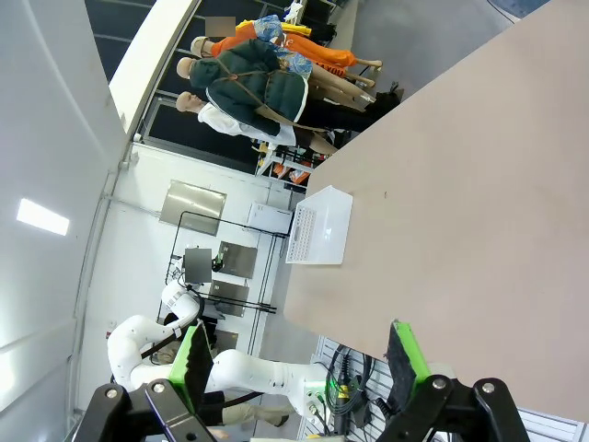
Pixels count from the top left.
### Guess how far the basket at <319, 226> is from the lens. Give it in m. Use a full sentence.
The basket at <319, 226> is at a depth of 1.08 meters.

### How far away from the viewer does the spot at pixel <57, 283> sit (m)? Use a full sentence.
The photo places the spot at pixel <57, 283> at a depth of 2.78 meters.

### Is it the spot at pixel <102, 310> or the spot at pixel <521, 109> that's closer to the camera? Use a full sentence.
In the depth comparison of the spot at pixel <102, 310> and the spot at pixel <521, 109>, the closer one is the spot at pixel <521, 109>.

